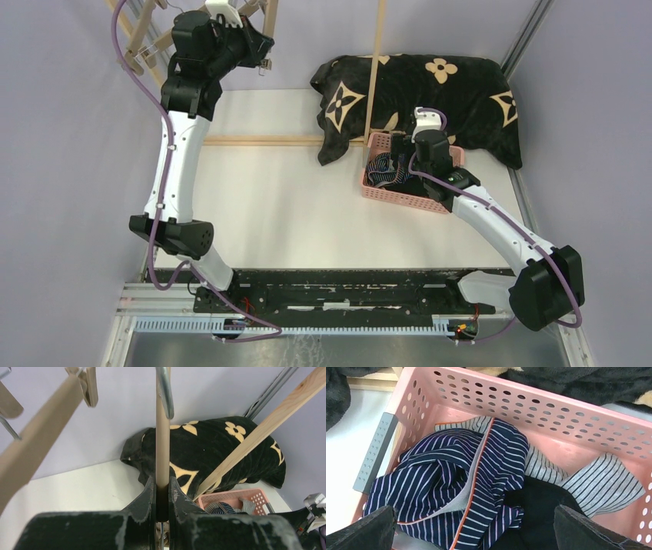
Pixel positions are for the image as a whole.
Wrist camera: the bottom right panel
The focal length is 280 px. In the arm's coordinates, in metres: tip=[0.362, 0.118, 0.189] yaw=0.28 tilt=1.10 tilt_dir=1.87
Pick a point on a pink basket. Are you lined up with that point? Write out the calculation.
Pink basket: at (566, 407)
Where the gripper would land, going straight down: (478, 521)
Gap right in the picture: about 0.084 m
Gap up in the picture: about 0.109 m
Picture right, in the arm's axes = (cos(yaw), sin(yaw)) = (cos(0.28), sin(0.28)) = (0.961, 0.276)
Picture up, in the arm's axes = (-sin(yaw), cos(yaw)) = (-0.276, 0.961)
Move = gap right * picture right + gap up * picture up = 0.084 * (0.961, 0.276) + 0.109 * (-0.276, 0.961) = (0.051, 0.128) m
New position = tip + move = (0.362, 0.118) + (0.051, 0.128) = (0.413, 0.246) m
Length of the move = sqrt(0.051^2 + 0.128^2) = 0.138 m
Lined up (within 0.02 m)? 0.138 >= 0.02, so no
